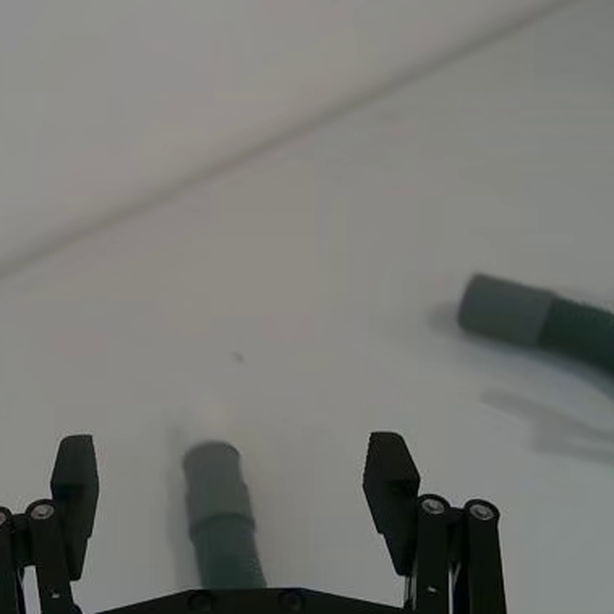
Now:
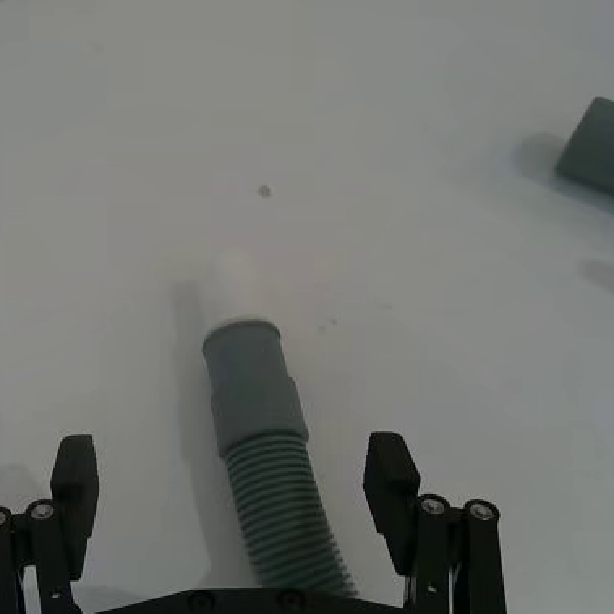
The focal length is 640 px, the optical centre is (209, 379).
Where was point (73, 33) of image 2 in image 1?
[108, 259]
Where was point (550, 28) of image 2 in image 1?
[461, 226]
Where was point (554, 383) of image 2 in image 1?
[456, 481]
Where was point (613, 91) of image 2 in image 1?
[510, 266]
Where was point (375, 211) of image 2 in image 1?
[320, 365]
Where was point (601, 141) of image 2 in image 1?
[481, 302]
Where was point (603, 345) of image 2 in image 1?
[497, 451]
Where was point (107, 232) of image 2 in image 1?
[121, 392]
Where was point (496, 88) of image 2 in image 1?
[418, 271]
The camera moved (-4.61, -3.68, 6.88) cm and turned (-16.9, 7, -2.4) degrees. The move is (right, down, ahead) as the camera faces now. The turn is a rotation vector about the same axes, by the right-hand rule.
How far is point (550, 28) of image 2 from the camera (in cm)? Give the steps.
In image 1: (461, 226)
Lens distortion: small
With the camera's turn undone = (461, 226) rotated by (16.9, -7, 2.4) degrees = (409, 27)
Parallax in x = 409 − 550 = -141 px
Pixels from centre = 409 − 209 = 200 px
Depth = (focal length × move right − pixels from centre × move ahead) / parallax = (640 × (-4.61) − 200 × 6.88) / (-141) = (-2950.4 − 1376) / (-141) = -4326.4 / (-141) = 30.7 cm
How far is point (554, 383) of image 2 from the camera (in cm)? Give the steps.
In image 1: (456, 481)
Lens distortion: small
With the camera's turn undone = (456, 481) rotated by (16.9, -7, 2.4) degrees = (368, 299)
Parallax in x = 368 − 554 = -186 px
Pixels from centre = 368 − 209 = 159 px
Depth = (focal length × move right − pixels from centre × move ahead) / parallax = (640 × (-4.61) − 159 × 6.88) / (-186) = (-2950.4 − 1093.92) / (-186) = -4044.32 / (-186) = 21.7 cm
